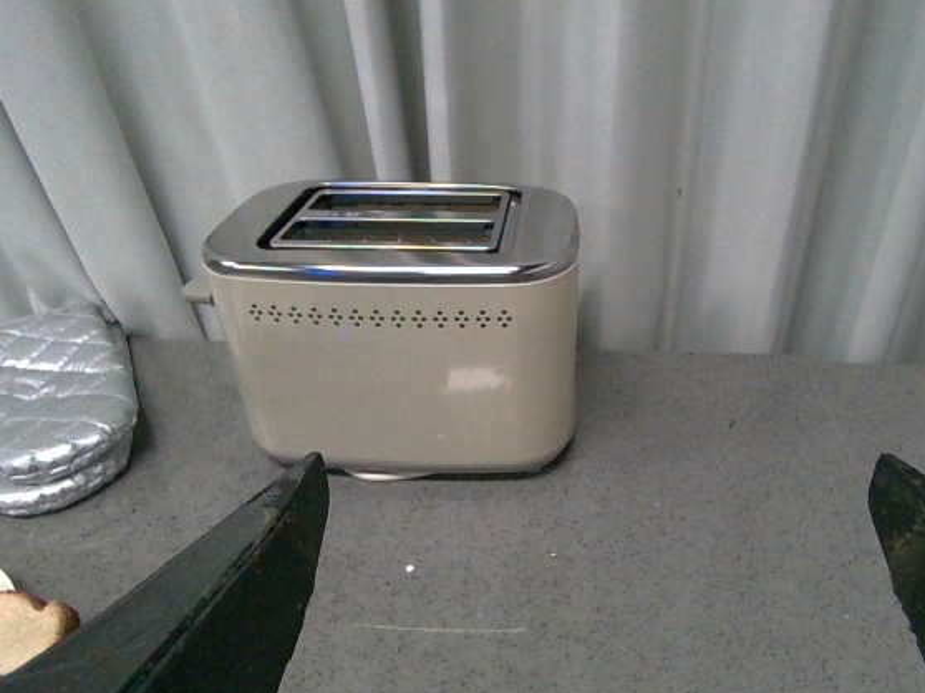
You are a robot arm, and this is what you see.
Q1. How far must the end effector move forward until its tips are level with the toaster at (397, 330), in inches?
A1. 11.3 inches.

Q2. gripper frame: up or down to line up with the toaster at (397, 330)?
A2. Down.

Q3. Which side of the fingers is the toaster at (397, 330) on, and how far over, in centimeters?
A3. Left: 9.5 centimeters.

